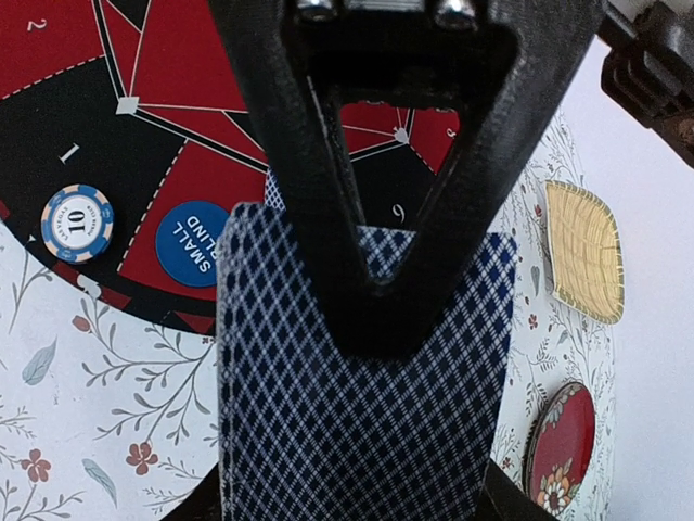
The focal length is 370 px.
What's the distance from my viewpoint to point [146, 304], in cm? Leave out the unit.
17.3
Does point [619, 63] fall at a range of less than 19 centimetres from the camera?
yep
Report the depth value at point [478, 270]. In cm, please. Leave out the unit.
6.5
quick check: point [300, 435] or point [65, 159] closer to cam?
point [300, 435]
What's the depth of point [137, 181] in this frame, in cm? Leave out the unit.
18.0
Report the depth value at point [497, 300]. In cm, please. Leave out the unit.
6.3
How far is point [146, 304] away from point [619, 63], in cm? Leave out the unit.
22.4
